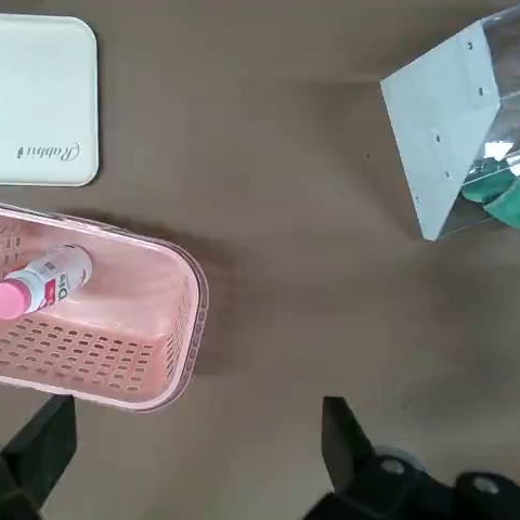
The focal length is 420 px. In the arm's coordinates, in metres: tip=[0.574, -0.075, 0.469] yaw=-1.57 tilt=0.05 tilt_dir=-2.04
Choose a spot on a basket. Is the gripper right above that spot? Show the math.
Basket: pixel (70, 359)
Going straight down, the gripper lands at: (208, 252)
Error right in the picture ≈ -0.177 m
Error up in the picture ≈ -0.126 m
Picture right, in the arm's axes = (cos(yaw), sin(yaw)) = (cos(-1.57), sin(-1.57)) = (0.001, -1.000)
Picture up, in the arm's axes = (-sin(yaw), cos(yaw)) = (1.000, 0.001)
Move = error right * picture right + error up * picture up = -0.177 * (0.001, -1.000) + (-0.126) * (1.000, 0.001) = (-0.126, 0.177) m
New position = tip + move = (0.574, -0.075) + (-0.126, 0.177) = (0.448, 0.102) m
Length of the move = sqrt((-0.126)^2 + 0.177^2) = 0.217 m
Lined up (within 0.02 m)? 0.217 >= 0.02, so no
